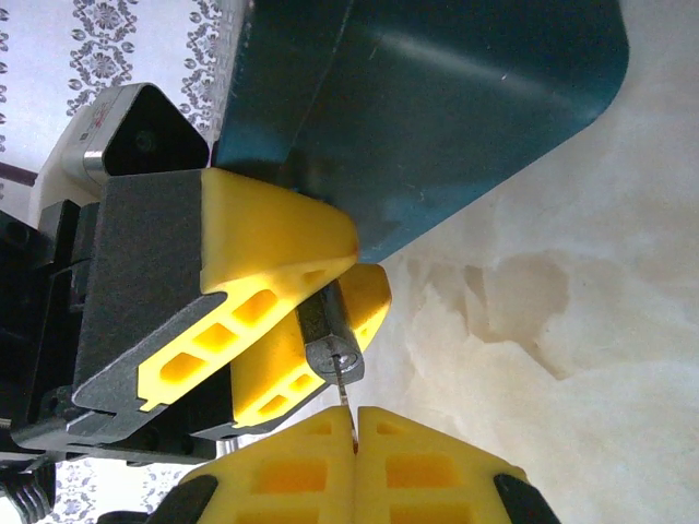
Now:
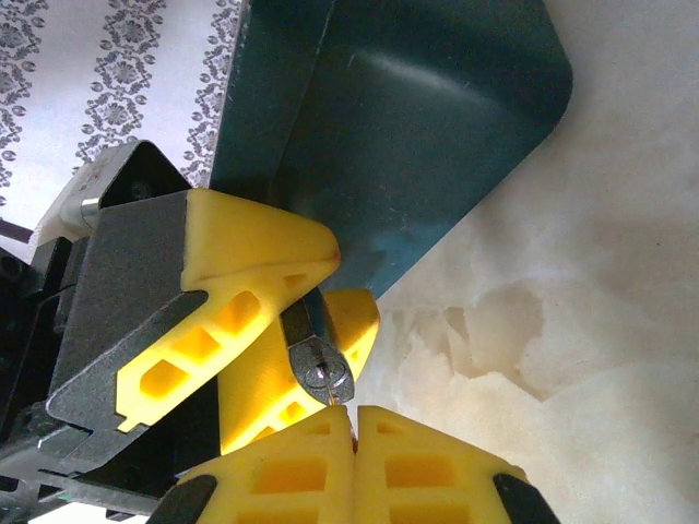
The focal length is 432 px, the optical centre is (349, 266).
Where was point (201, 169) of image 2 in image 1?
[204, 79]
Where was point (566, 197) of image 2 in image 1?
[608, 164]
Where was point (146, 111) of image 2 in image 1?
[140, 13]
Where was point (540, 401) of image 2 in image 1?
[556, 379]
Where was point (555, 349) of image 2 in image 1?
[578, 330]
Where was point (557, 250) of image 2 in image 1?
[591, 224]
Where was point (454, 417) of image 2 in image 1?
[467, 377]
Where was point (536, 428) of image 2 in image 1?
[550, 404]
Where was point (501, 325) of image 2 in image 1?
[522, 295]
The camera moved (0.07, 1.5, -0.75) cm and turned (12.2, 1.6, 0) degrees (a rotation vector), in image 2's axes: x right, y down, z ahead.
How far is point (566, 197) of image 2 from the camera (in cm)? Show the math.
Same point in image 1: (608, 164)
Lens distortion: small
Without the rotation = (608, 164) rotated by (-12.2, -1.6, 0) degrees = (585, 259)
Shift in y = 259 − 197 = 62 px
Pixels from centre = 259 − 266 = -7 px
Depth = (focal length × move down − pixels from centre × move ahead) / shift = (432 × 1.5 − (-7) × (-0.75)) / 62 = (648 − 5.25) / 62 = 642.75 / 62 = 10.4 cm
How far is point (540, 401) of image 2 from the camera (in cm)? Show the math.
Same point in image 1: (556, 379)
Lens distortion: small
Without the rotation = (556, 379) rotated by (-12.2, -1.6, 0) degrees = (558, 482)
Shift in y = 482 − 401 = 81 px
Pixels from centre = 482 − 266 = 216 px
Depth = (focal length × move down − pixels from centre × move ahead) / shift = (432 × 1.5 − 216 × (-0.75)) / 81 = (648 − (-162)) / 81 = 810 / 81 = 10.0 cm
